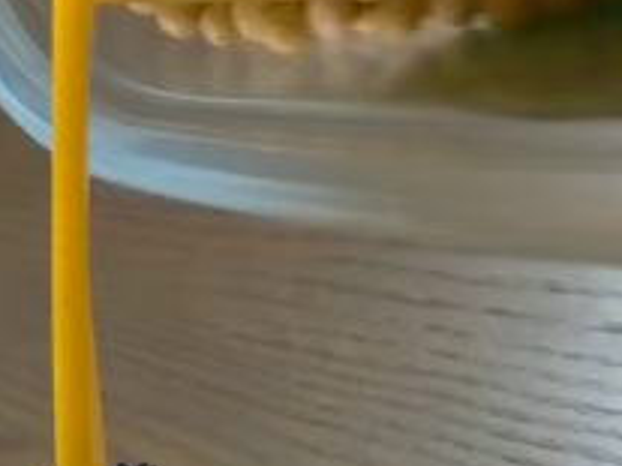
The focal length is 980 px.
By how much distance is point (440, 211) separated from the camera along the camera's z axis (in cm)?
9.7

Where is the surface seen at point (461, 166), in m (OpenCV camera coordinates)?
(0.013, -0.006, 0.096)

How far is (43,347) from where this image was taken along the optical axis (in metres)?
0.289

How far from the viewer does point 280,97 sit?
0.114 metres

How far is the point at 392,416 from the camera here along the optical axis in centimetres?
21.2

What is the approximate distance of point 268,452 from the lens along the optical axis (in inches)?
9.45

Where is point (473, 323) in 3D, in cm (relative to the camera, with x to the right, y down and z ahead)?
(2.8, 1.6, 19.1)

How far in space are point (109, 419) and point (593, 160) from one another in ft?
0.709

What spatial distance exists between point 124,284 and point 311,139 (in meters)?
0.155

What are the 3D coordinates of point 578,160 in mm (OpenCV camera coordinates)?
(22, -6, 90)

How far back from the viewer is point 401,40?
4.62 inches

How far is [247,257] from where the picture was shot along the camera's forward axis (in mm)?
220

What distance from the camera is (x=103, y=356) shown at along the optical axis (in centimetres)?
27.1

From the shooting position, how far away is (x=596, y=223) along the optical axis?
0.089 meters
